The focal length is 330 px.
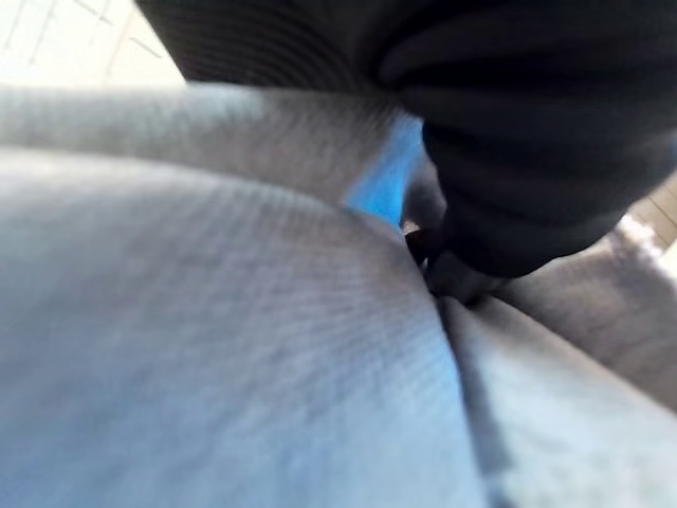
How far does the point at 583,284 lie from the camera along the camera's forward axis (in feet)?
0.271

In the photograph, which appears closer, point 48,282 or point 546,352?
point 48,282

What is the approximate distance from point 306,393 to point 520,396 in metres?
0.042

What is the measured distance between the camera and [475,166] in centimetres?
6.3

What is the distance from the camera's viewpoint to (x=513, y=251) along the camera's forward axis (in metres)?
0.074

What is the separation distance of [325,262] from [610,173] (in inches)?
2.03

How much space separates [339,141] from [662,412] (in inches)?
3.39

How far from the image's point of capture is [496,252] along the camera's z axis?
75 millimetres

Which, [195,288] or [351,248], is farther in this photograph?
[351,248]

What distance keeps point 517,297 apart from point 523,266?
0.015 m

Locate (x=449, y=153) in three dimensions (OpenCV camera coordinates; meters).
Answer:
(0.020, -0.023, 0.065)

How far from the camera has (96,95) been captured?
56 millimetres

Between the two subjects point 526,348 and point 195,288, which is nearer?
point 195,288

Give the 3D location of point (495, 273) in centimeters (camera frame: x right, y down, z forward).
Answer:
(3.6, 0.0, 7.9)

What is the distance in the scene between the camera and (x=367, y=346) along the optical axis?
60 mm

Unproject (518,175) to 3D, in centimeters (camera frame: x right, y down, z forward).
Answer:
(3.2, -1.8, 6.1)

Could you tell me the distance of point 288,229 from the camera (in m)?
0.062

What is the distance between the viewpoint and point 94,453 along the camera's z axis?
0.124 ft

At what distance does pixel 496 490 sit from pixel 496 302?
4.3cm

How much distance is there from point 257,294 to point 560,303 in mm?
73

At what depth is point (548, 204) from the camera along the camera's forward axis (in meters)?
0.064
